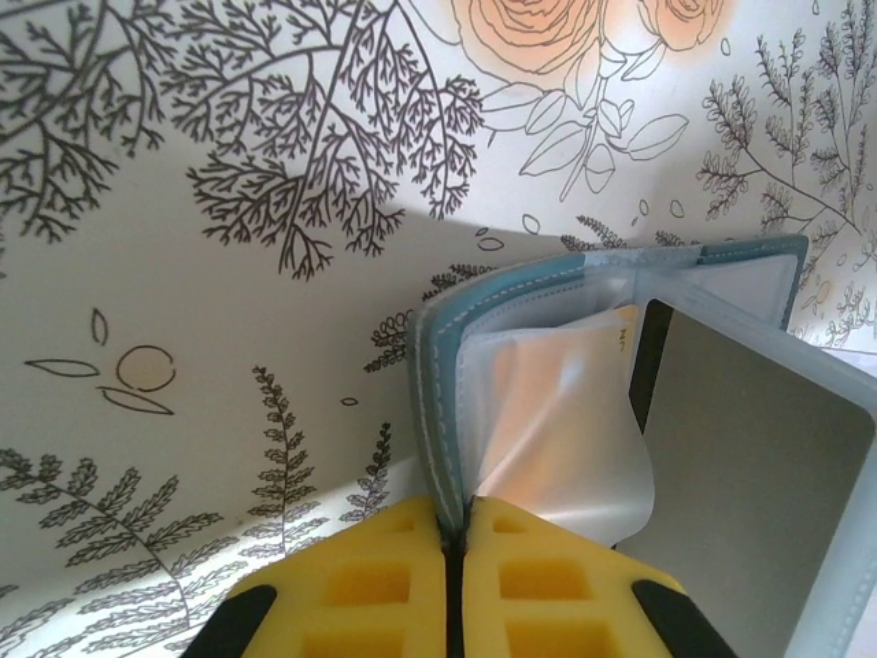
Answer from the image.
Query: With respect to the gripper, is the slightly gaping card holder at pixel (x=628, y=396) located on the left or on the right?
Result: The slightly gaping card holder? right.
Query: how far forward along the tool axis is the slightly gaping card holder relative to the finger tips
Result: 0.031m along the approach axis.
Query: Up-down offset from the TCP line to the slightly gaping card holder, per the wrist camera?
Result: A correction of 0.007m up.
